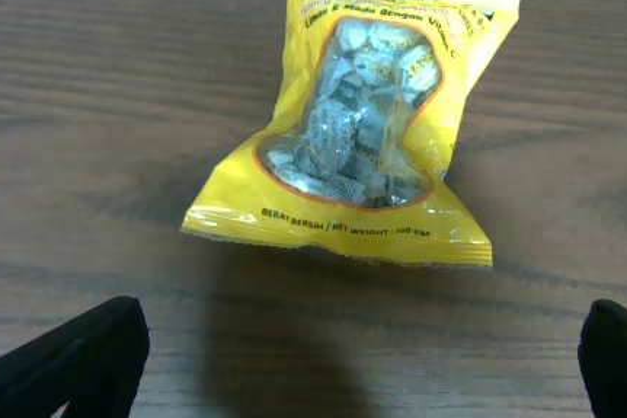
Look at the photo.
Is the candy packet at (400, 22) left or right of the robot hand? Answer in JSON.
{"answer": "right"}
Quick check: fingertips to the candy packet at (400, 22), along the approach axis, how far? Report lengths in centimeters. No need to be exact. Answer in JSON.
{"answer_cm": 12}
